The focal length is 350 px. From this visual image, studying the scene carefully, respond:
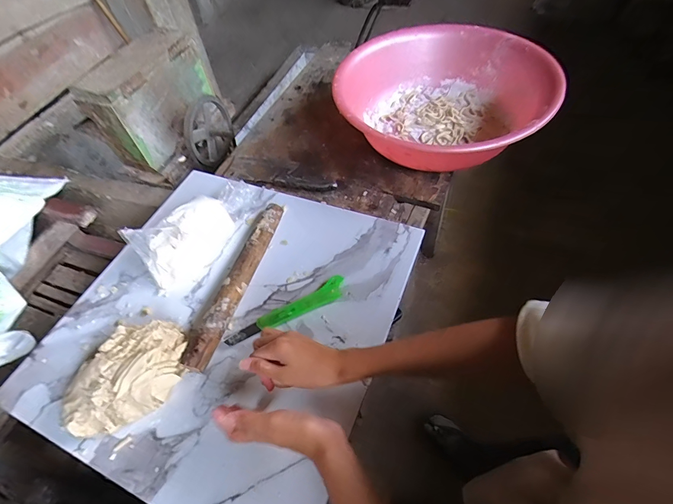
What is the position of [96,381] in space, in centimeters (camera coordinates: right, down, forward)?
(-30.4, 16.4, 44.5)

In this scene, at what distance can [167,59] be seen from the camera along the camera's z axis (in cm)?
95.8

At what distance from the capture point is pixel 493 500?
0.418 meters

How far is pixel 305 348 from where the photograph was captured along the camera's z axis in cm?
39.4

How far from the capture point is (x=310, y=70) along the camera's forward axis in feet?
3.083

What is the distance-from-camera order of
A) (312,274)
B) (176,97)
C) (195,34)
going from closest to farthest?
(312,274), (176,97), (195,34)

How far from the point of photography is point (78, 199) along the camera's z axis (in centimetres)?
109.5

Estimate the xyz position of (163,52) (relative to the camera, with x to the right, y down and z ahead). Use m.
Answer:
(-0.461, -0.532, 0.940)

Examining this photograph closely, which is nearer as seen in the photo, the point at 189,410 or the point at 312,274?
the point at 189,410

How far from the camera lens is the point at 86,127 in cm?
97.7

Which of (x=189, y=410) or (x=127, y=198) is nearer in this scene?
(x=189, y=410)

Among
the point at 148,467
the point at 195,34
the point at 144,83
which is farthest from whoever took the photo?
the point at 195,34

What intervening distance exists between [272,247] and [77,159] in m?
1.382

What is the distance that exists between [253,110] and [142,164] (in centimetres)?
119.2

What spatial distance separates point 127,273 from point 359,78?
1.973ft

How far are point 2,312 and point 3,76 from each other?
1.013 metres

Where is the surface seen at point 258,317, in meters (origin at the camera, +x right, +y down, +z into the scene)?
(-0.118, 0.100, 0.533)

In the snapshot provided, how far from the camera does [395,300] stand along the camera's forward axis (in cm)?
52.7

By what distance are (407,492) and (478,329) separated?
938 millimetres

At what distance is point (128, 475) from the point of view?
1.421 feet

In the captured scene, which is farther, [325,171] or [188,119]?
[188,119]

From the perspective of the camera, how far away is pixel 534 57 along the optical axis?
0.690 meters

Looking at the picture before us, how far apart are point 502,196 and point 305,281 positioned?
146.8 cm
